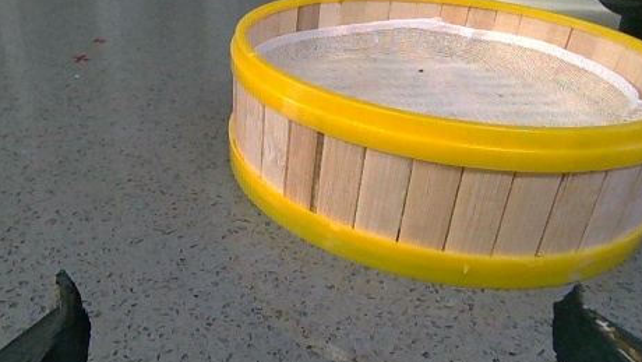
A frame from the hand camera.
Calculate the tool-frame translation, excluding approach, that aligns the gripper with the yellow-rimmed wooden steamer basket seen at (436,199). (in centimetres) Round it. right: 5 centimetres, down: 3 centimetres
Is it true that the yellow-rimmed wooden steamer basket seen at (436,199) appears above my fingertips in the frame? yes
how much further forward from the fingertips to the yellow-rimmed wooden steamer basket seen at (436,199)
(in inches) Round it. 4 inches
